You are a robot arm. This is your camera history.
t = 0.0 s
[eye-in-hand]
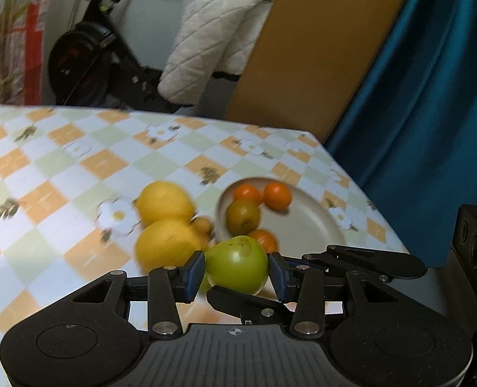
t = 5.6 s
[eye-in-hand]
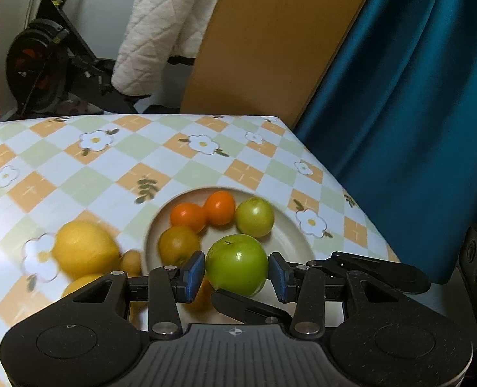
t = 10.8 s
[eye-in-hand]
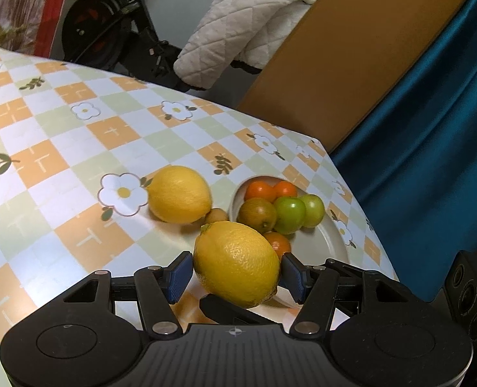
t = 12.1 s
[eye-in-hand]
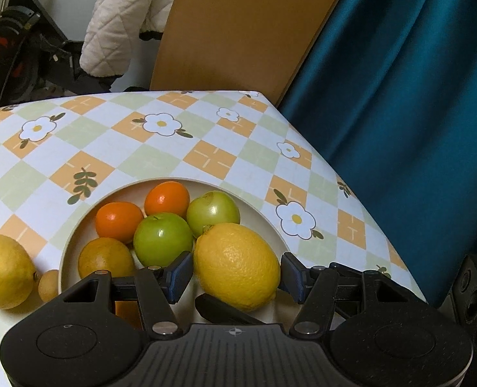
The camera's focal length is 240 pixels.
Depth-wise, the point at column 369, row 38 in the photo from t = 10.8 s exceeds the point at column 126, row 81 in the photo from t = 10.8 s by 4in.
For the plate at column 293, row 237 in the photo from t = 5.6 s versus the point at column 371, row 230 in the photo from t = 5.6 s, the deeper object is the point at column 371, row 230 in the photo from t = 5.6 s.
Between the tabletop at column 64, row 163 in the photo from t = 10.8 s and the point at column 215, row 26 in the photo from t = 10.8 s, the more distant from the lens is the point at column 215, row 26 in the photo from t = 10.8 s.
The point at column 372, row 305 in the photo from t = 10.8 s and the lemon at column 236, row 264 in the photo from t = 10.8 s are 3in apart.
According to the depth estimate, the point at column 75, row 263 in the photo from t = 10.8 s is 6in from the camera.
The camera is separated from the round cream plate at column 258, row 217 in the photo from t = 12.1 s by 9in.
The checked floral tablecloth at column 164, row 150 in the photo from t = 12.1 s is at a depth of 11in.
